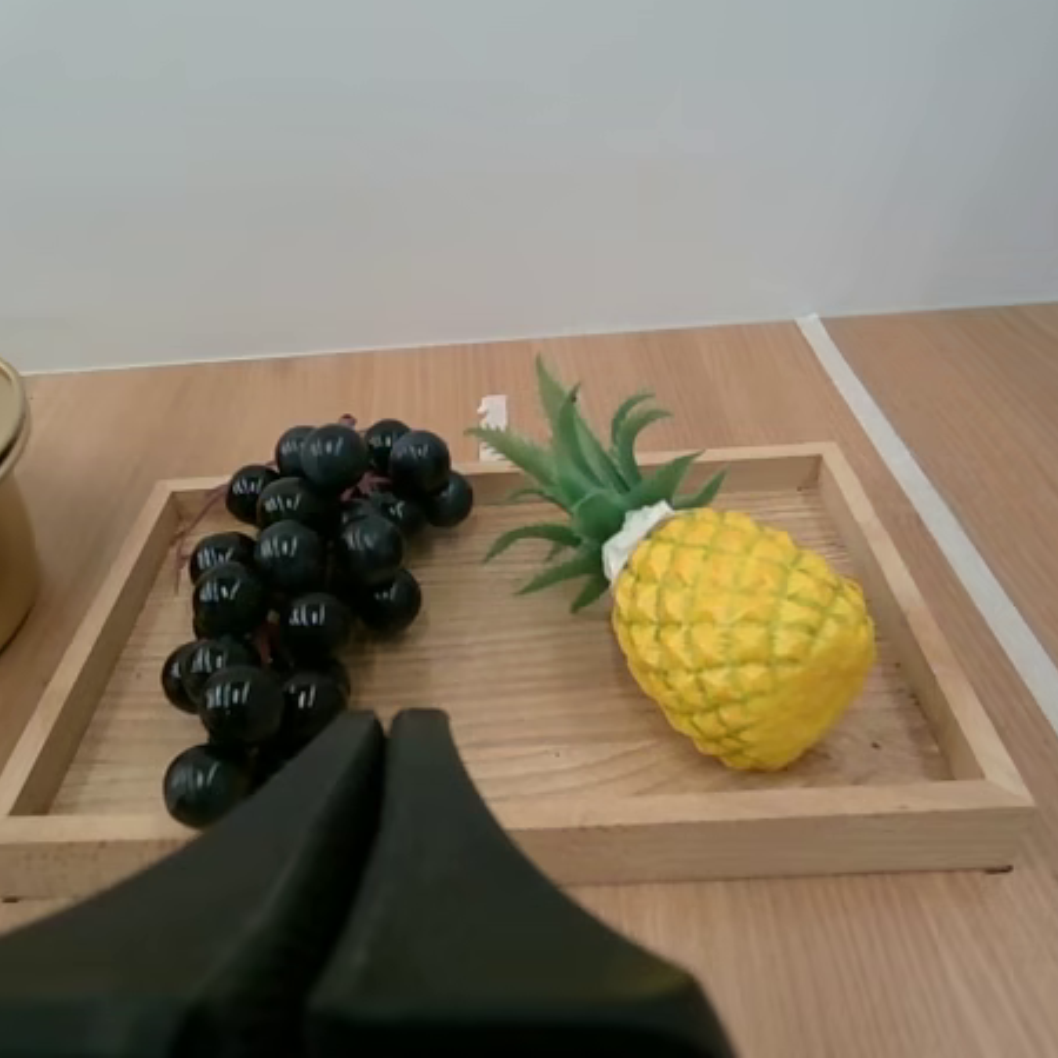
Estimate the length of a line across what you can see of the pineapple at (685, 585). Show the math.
Actual size ~ 12.2 cm
Edge pixels: (525, 438), (833, 721)
Size in pixels = sqrt((833 - 525)**2 + (721 - 438)**2) = 418 px
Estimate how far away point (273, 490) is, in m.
0.281
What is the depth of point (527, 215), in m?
0.445
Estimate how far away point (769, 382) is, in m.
0.427
